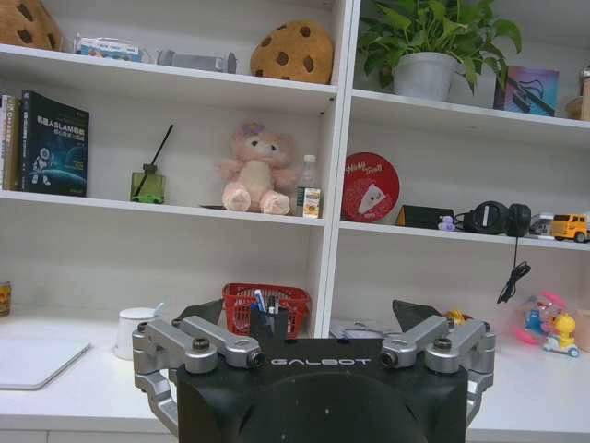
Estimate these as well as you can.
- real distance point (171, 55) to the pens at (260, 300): 68 cm
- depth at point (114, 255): 111 cm
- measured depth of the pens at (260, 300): 91 cm
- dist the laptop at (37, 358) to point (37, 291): 45 cm
